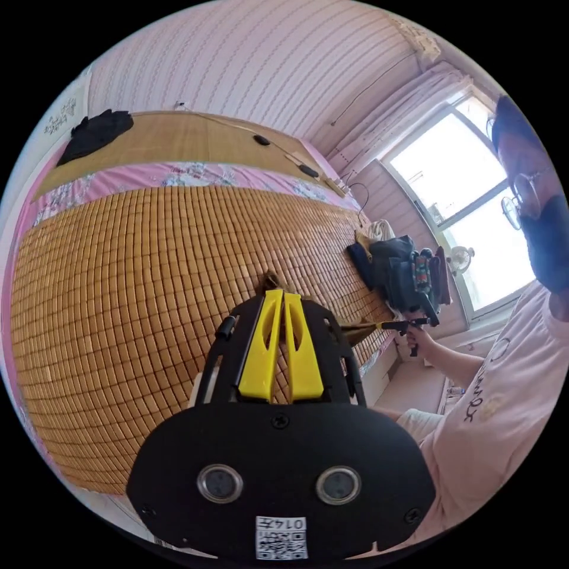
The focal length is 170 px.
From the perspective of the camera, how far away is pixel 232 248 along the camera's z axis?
45.2 cm

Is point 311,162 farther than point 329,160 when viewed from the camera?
No

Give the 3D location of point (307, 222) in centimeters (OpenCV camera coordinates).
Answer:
(9.5, -29.9, 69.6)

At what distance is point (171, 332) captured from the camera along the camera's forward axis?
29.7cm

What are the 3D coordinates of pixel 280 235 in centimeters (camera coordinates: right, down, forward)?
(-2.2, -19.7, 57.2)

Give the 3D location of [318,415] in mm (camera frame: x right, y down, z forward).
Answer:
(11, 43, 48)

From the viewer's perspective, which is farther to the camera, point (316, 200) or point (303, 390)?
point (316, 200)

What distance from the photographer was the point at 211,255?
41.2cm

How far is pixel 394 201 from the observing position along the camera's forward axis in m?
1.33

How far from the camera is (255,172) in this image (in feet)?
2.16

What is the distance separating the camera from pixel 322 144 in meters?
1.42

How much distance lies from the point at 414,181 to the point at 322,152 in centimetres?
108.1

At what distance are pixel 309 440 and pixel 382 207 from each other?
6.395 ft

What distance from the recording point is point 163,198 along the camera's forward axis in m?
0.38

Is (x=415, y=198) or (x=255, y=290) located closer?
(x=255, y=290)

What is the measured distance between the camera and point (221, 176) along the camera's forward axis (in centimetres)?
54.0

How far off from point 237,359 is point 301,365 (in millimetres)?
30

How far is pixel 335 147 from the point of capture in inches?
56.87

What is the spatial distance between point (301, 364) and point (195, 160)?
0.82 m

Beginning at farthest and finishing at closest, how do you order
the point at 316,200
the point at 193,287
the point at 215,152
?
the point at 316,200
the point at 215,152
the point at 193,287

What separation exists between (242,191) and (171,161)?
0.33 metres

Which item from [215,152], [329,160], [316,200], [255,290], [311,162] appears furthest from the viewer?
[329,160]

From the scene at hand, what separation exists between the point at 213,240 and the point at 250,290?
7.00 inches
